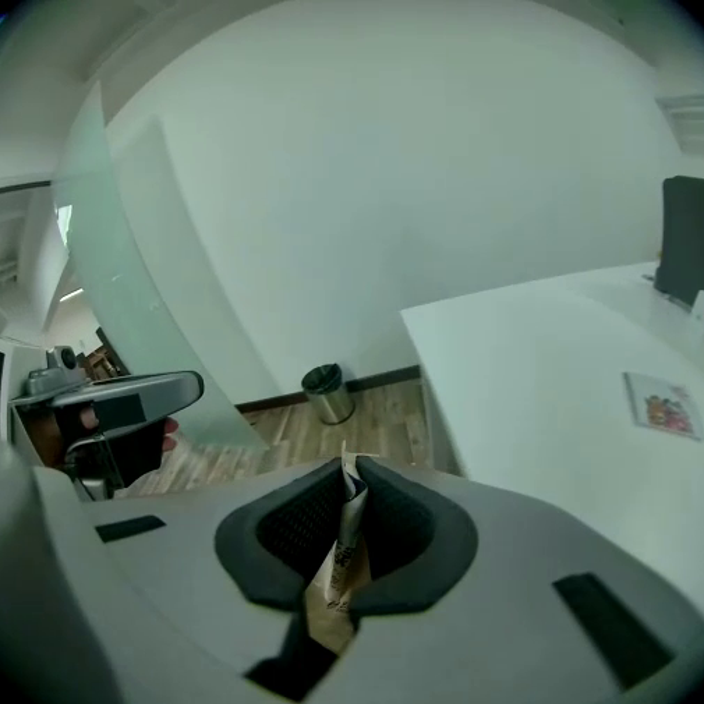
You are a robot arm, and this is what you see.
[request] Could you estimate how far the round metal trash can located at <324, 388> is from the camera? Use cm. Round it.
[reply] 112 centimetres
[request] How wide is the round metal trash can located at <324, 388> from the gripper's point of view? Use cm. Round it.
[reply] 22 centimetres
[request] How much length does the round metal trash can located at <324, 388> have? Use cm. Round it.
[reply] 37 centimetres
